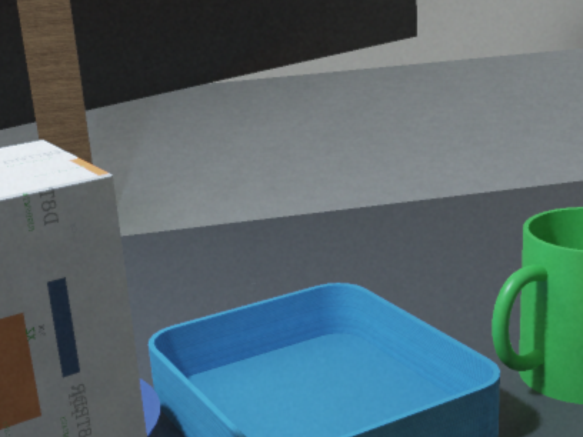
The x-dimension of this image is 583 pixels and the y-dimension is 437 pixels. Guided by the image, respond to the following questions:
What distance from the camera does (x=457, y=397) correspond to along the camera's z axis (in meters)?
0.517

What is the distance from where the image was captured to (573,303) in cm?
56.3

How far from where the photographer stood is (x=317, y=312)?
679mm

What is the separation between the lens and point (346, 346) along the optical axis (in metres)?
0.668

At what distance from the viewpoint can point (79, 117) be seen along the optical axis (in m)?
2.557

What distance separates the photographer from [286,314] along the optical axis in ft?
2.186
